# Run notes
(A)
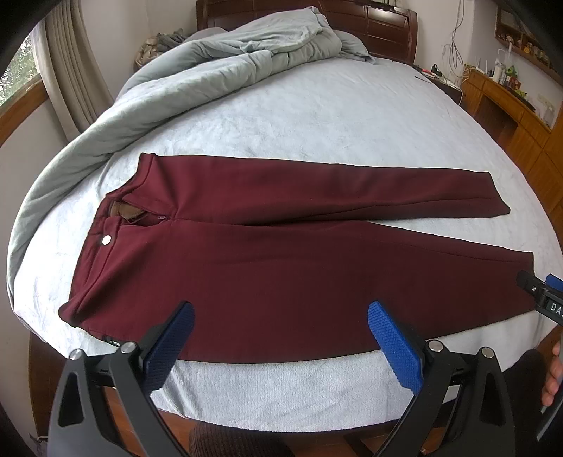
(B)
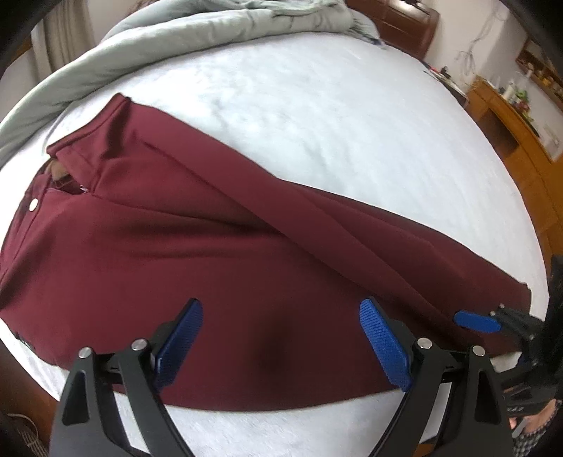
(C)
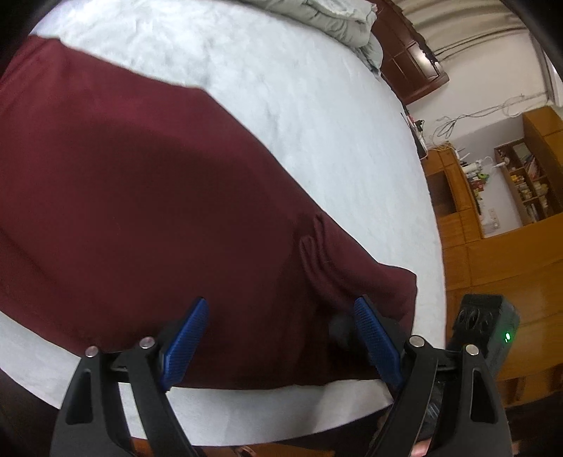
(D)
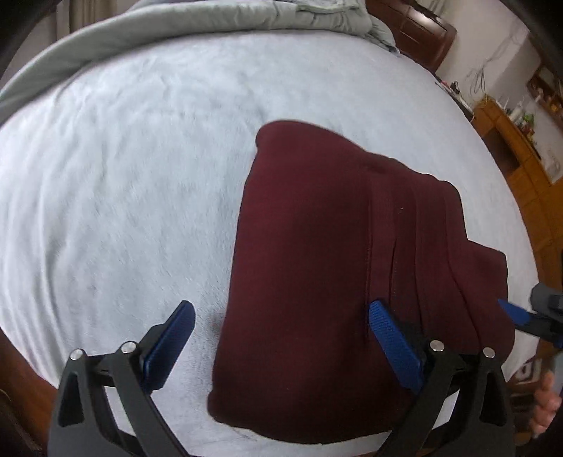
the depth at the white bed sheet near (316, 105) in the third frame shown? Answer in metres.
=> 0.360
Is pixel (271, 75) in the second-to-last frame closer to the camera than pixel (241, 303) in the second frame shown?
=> No.
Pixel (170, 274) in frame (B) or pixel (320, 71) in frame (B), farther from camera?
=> pixel (320, 71) in frame (B)
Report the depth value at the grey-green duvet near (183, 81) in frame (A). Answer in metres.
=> 0.516
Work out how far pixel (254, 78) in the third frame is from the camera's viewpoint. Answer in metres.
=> 0.257
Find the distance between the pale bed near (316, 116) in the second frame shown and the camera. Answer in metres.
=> 0.324
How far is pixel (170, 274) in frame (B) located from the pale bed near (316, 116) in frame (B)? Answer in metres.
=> 0.325
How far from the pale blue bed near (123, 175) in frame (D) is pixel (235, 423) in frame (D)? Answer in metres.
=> 0.213
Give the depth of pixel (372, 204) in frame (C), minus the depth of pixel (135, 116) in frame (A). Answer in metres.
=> -0.080
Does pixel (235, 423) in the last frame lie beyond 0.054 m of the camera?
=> Yes.
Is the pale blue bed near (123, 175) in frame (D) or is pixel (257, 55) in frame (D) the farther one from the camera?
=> pixel (257, 55) in frame (D)
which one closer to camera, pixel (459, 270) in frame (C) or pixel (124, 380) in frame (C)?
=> pixel (124, 380) in frame (C)
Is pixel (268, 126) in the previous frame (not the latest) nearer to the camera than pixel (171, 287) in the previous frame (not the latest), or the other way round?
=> pixel (171, 287) in the previous frame (not the latest)
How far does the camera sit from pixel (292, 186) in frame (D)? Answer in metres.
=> 0.140
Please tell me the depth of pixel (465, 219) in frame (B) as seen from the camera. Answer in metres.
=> 0.268
